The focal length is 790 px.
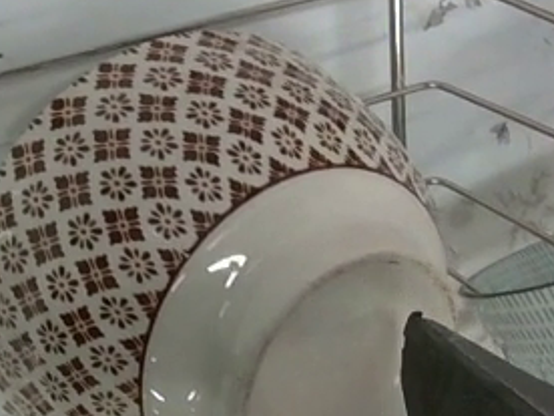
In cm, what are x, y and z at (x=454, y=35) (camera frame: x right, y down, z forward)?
(5.7, -5.6, 26.6)

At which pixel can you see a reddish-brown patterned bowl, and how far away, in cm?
(133,218), 14.5 cm

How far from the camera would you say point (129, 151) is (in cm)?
15.1

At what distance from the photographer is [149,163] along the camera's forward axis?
149 millimetres

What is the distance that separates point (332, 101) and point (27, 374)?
3.39 inches

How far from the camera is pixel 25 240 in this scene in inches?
5.98

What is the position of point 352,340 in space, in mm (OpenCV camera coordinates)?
(14, 26, 155)

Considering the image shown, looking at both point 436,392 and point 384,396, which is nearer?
point 436,392

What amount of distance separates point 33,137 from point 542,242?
0.199 meters

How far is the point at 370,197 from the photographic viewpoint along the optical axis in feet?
0.521

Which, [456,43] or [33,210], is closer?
[33,210]

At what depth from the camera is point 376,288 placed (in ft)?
0.509

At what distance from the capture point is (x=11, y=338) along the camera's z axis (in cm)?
15.3

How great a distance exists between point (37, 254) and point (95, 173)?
0.020 m

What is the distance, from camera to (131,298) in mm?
143

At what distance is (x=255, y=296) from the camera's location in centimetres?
14.2

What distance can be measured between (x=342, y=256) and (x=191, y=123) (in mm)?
39

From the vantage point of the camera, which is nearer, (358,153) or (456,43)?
(358,153)
